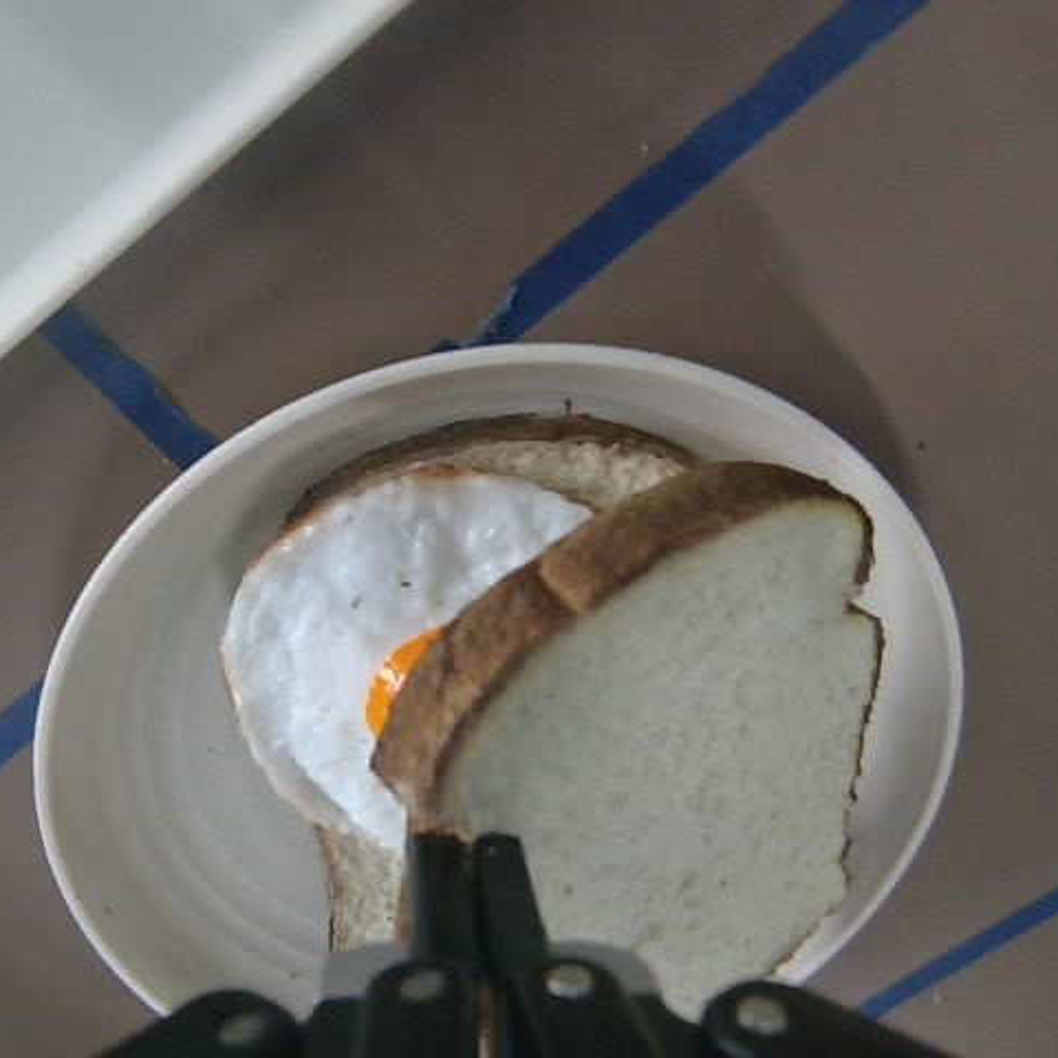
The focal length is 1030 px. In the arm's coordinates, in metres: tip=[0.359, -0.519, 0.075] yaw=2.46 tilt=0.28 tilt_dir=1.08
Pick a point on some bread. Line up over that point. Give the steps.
Bread: at (644, 706)
Going straight down, the gripper lands at: (419, 649)
Offset right in the picture: about 0.032 m
Offset up in the picture: about 0.022 m, ignoring height (the point only appears below the landing spot because of the viewpoint)
Picture right, in the arm's axes = (cos(yaw), sin(yaw)) = (cos(2.46), sin(2.46)) = (-0.777, 0.630)
Picture up, in the arm's axes = (-sin(yaw), cos(yaw)) = (-0.630, -0.777)
Move = offset right * picture right + offset up * picture up = 0.032 * (-0.777, 0.630) + 0.022 * (-0.630, -0.777) = (-0.039, 0.003) m
Goal = tip + move = (0.359, -0.519) + (-0.039, 0.003) = (0.320, -0.516) m
Distance to move = sqrt((-0.039)^2 + 0.003^2) = 0.039 m
Already lined up (within 0.02 m)? 0.039 >= 0.02, so no
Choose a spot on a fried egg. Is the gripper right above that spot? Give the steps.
Fried egg: at (380, 567)
Going straight down, the gripper lands at: (419, 649)
Offset right in the picture: about -0.010 m
Offset up in the picture: about 0.034 m
Picture right, in the arm's axes = (cos(yaw), sin(yaw)) = (cos(2.46), sin(2.46)) = (-0.777, 0.630)
Picture up, in the arm's axes = (-sin(yaw), cos(yaw)) = (-0.630, -0.777)
Move = offset right * picture right + offset up * picture up = -0.010 * (-0.777, 0.630) + 0.034 * (-0.630, -0.777) = (-0.014, -0.033) m
Goal = tip + move = (0.359, -0.519) + (-0.014, -0.033) = (0.345, -0.552) m
Distance to move = sqrt((-0.014)^2 + (-0.033)^2) = 0.036 m
Lined up (within 0.02 m)? 0.036 >= 0.02, so no
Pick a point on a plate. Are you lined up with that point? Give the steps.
Plate: at (190, 880)
Going straight down, the gripper lands at: (419, 649)
Offset right in the picture: about -0.056 m
Offset up in the picture: about -0.055 m
Picture right, in the arm's axes = (cos(yaw), sin(yaw)) = (cos(2.46), sin(2.46)) = (-0.777, 0.630)
Picture up, in the arm's axes = (-sin(yaw), cos(yaw)) = (-0.630, -0.777)
Move = offset right * picture right + offset up * picture up = -0.056 * (-0.777, 0.630) + (-0.055) * (-0.630, -0.777) = (0.078, 0.007) m
Goal = tip + move = (0.359, -0.519) + (0.078, 0.007) = (0.437, -0.512) m
Distance to move = sqrt(0.078^2 + 0.007^2) = 0.078 m
Lined up (within 0.02 m)? 0.078 >= 0.02, so no
